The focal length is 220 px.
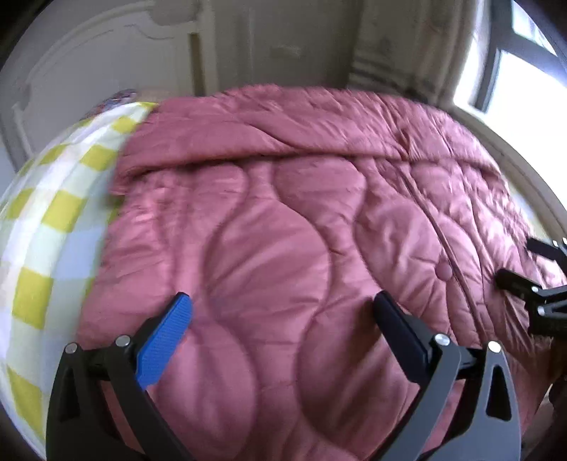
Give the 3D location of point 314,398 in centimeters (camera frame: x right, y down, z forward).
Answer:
(1.5, 7.7, 8.3)

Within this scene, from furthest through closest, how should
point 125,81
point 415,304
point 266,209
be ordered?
point 125,81, point 266,209, point 415,304

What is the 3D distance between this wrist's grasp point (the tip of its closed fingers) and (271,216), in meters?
0.047

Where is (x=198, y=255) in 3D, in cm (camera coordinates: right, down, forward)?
(-4.9, 1.2, 11.9)

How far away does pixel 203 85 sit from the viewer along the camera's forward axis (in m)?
0.863

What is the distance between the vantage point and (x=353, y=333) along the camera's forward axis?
0.099 meters

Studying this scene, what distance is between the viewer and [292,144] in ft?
0.527

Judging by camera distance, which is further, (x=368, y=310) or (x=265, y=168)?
(x=265, y=168)

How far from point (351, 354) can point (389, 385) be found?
0.089ft

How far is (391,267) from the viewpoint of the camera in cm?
11.6

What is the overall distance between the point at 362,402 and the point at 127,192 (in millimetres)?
215

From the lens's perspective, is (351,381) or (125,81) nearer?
(351,381)

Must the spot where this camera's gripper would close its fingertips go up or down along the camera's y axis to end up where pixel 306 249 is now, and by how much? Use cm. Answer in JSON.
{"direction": "up", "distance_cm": 2.7}

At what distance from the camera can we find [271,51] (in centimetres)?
79.6

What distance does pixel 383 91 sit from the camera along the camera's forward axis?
2.255 ft

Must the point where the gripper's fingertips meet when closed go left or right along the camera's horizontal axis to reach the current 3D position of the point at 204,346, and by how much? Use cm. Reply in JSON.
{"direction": "left", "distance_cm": 4.0}

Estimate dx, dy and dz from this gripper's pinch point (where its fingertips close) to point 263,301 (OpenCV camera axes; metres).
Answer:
(-0.010, -0.002, -0.025)

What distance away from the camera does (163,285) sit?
105mm

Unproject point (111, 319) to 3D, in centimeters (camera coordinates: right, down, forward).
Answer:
(-9.5, 4.6, 8.7)

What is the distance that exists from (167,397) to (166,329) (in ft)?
0.131

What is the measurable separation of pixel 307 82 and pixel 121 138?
100.6 centimetres

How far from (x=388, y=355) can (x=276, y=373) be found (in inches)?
2.21

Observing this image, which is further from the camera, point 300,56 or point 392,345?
point 300,56

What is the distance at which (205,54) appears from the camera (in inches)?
28.96

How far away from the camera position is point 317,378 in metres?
0.088

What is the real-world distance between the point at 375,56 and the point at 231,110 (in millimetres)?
866

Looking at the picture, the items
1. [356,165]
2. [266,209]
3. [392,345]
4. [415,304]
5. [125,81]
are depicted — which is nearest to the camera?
[392,345]
